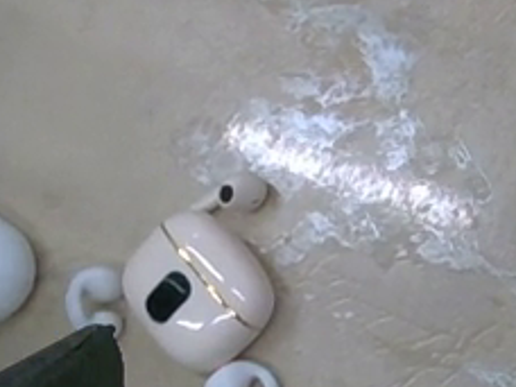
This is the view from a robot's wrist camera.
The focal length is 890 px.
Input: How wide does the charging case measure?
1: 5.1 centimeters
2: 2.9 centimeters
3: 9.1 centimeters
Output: 1
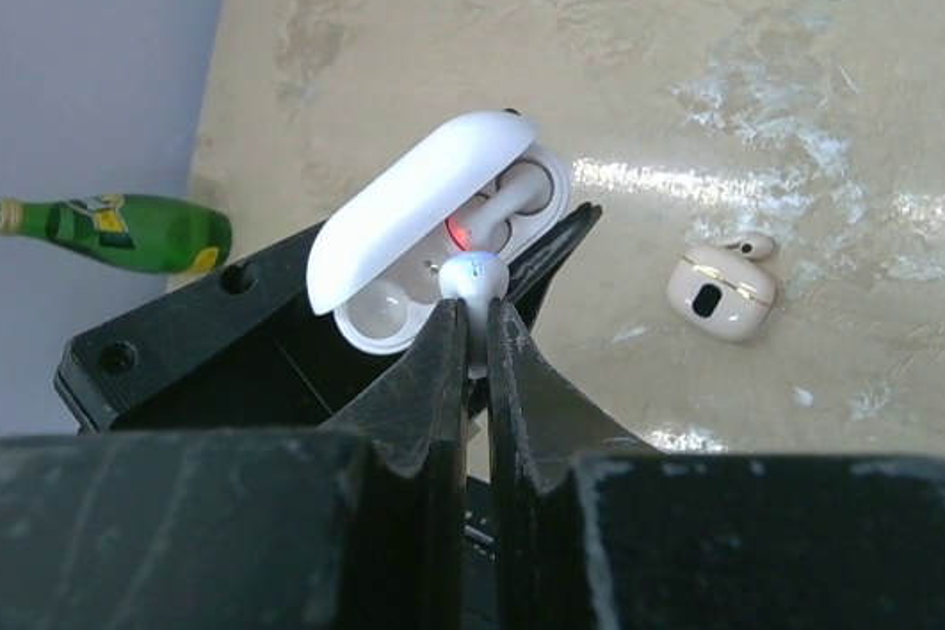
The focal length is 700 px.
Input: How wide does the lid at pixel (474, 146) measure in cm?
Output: 1.7 centimeters.
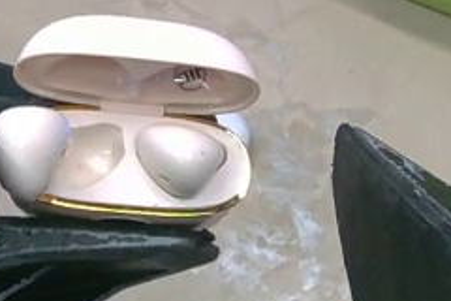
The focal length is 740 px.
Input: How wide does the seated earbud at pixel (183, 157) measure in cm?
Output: 1.7 centimeters.
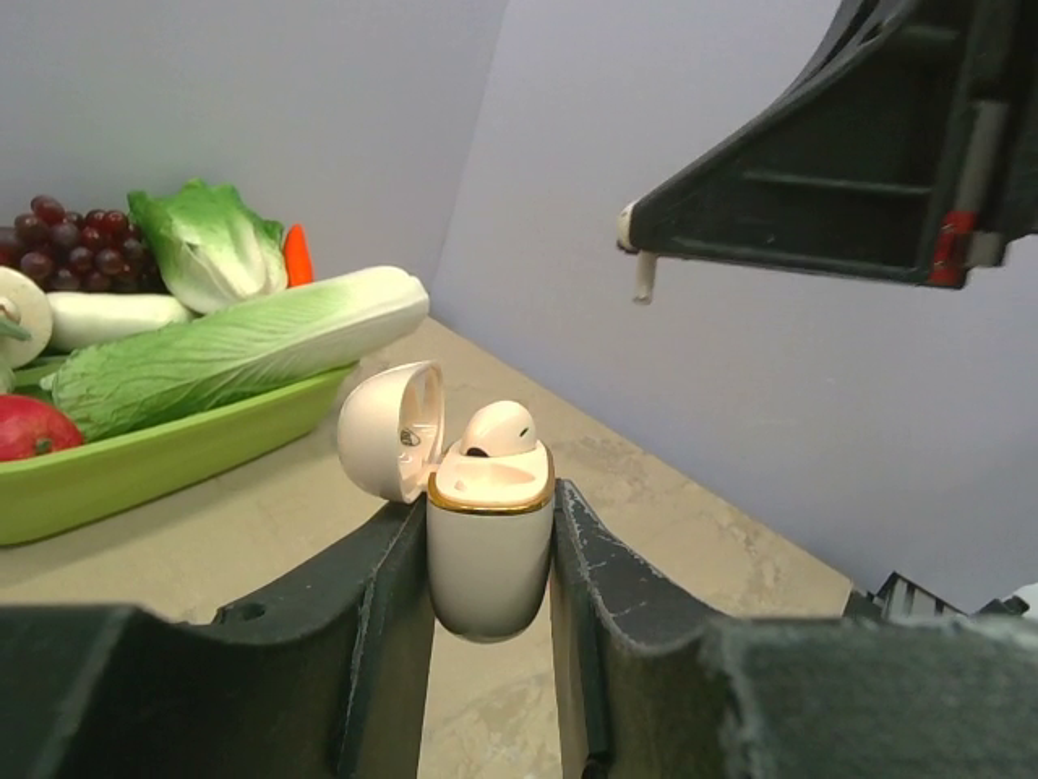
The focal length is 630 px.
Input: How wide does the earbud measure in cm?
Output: 1.5 centimeters.
